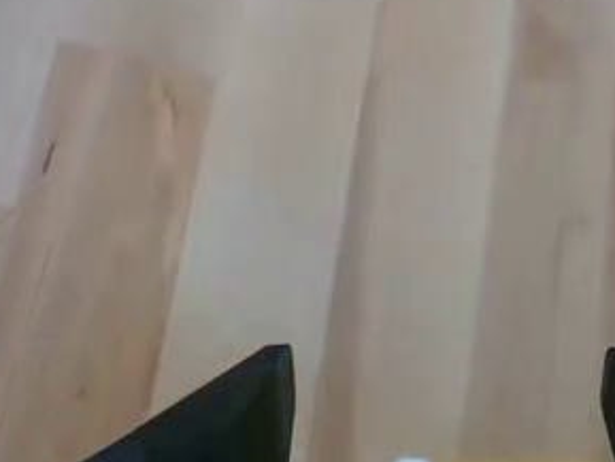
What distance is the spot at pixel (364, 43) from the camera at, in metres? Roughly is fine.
0.21 m
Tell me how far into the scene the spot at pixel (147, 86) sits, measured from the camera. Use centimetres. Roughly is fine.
20 cm
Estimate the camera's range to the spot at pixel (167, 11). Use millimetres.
204 mm
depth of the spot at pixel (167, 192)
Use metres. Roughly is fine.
0.20 m
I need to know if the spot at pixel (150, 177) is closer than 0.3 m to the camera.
yep
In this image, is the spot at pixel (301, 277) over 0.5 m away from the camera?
nope
